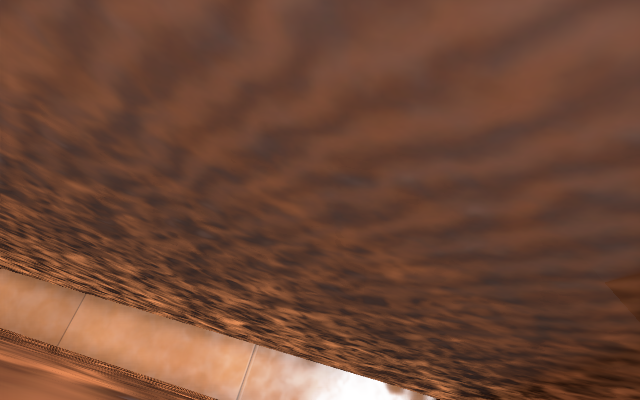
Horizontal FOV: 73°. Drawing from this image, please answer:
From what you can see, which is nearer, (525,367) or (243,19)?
(243,19)

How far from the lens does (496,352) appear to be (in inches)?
18.34

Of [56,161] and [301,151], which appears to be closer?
[301,151]

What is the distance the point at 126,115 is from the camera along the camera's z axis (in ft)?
0.82

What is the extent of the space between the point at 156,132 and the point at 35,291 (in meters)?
1.06

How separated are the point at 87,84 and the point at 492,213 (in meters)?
0.23

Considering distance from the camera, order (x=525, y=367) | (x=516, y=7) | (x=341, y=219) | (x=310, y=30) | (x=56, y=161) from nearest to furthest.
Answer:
(x=516, y=7), (x=310, y=30), (x=341, y=219), (x=56, y=161), (x=525, y=367)

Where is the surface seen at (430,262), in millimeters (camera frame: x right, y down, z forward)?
(78, 44, 308)

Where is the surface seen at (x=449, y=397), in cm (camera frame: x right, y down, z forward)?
(25.3, 38.7, 84.9)

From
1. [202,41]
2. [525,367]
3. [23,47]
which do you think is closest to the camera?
[202,41]

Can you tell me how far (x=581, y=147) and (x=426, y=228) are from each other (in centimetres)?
10.9

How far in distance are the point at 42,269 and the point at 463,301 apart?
900 mm

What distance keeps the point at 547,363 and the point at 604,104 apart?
38.4 centimetres

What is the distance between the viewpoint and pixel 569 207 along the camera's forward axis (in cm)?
20.6

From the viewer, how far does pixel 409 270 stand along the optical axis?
1.092 ft

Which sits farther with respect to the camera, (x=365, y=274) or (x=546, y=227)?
(x=365, y=274)

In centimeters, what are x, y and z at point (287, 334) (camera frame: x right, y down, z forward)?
(-5.6, 23.2, 74.8)

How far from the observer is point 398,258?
0.32 meters

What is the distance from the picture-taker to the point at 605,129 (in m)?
0.16

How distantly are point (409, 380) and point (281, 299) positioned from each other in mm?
405

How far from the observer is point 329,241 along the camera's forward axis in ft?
1.07

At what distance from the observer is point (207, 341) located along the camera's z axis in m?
1.00

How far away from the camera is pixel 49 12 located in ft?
0.62
